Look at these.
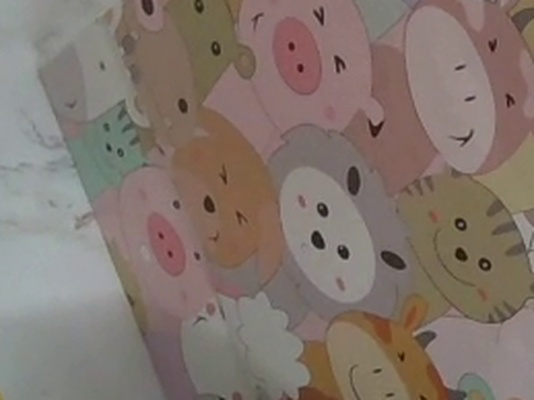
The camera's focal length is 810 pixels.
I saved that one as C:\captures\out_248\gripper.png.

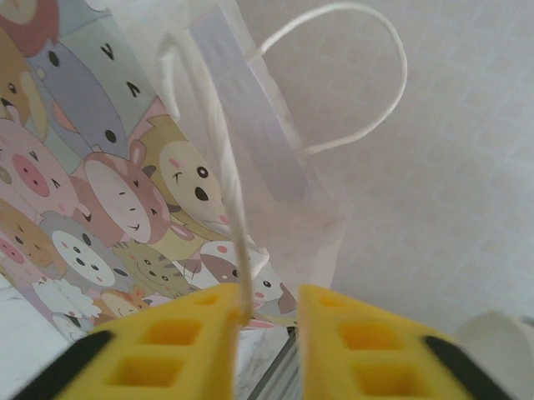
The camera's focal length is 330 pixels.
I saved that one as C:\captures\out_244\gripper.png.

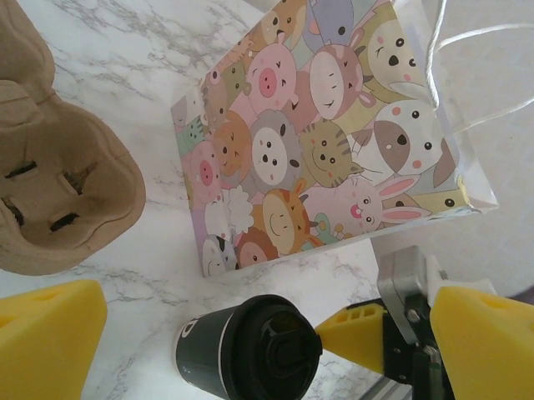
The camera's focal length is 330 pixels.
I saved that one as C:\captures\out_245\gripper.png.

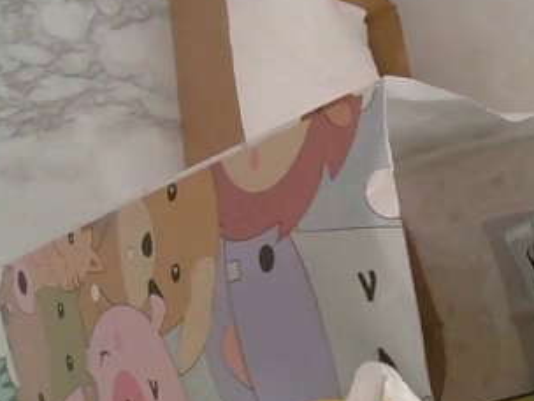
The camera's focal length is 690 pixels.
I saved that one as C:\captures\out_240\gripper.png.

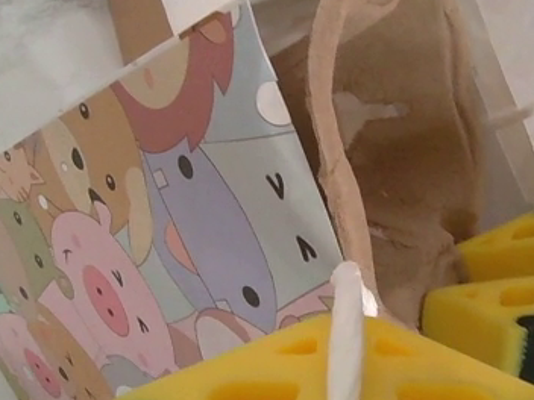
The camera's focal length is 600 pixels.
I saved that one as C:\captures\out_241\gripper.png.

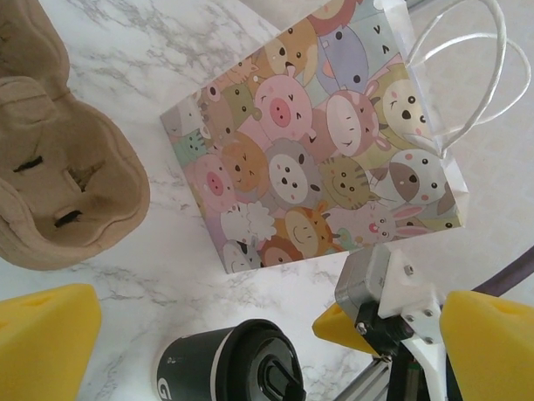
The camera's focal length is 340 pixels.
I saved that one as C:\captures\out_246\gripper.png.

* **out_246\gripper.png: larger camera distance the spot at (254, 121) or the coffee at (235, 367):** spot at (254, 121)
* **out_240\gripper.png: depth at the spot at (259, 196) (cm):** 15.9
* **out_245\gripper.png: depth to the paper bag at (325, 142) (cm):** 24.8
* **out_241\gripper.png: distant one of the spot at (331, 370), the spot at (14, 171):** spot at (14, 171)
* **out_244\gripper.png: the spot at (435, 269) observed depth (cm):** 56.2
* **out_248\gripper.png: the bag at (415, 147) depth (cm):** 25.0
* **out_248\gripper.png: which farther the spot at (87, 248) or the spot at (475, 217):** spot at (87, 248)
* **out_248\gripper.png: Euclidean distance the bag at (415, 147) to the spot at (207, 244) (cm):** 11.6
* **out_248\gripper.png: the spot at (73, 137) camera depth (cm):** 38.9
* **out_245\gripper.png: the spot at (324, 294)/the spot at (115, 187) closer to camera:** spot at (115, 187)
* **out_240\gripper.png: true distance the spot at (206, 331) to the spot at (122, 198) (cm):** 24.5
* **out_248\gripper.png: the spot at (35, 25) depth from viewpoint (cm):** 40.4
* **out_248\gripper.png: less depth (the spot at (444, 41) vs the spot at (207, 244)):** spot at (444, 41)
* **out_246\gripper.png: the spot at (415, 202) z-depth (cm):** 27.9
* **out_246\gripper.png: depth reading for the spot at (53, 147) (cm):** 25.7
